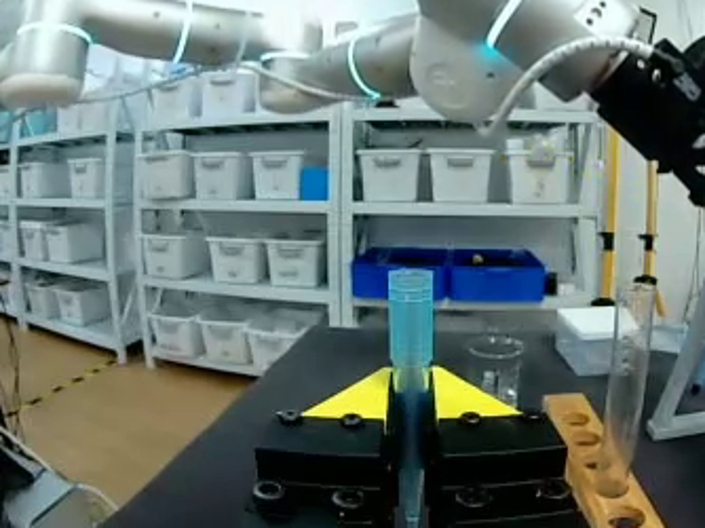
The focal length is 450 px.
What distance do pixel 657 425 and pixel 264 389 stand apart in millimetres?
469

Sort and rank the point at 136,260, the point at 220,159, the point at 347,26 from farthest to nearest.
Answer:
the point at 136,260 > the point at 220,159 > the point at 347,26

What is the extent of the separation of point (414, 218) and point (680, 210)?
5.176 ft

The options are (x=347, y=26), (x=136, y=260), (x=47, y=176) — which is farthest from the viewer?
(x=47, y=176)

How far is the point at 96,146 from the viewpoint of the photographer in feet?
8.886

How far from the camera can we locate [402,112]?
187.3 cm

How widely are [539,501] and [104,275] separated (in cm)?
276.9

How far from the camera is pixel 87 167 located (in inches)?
90.06

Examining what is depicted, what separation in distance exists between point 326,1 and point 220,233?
5.093 ft

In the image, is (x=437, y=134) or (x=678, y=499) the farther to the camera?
(x=437, y=134)

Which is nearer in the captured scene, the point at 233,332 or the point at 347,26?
the point at 347,26

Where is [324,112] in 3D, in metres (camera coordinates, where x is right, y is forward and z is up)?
(-0.139, 1.935, 0.676)

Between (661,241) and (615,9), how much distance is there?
244.7 cm

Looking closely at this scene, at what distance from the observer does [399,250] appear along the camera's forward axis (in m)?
2.412

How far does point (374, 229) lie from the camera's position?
250.2cm

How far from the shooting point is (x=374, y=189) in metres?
1.970

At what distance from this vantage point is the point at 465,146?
2.198 m

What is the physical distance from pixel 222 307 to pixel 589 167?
2.064 meters

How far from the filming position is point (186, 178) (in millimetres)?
2168

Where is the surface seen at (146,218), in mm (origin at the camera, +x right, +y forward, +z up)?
(-1289, 2562, 247)

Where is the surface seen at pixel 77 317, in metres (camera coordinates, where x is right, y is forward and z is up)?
(-1.852, 2.565, -0.407)

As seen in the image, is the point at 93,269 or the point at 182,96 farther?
the point at 93,269

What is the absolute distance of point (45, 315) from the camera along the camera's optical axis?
2648 millimetres
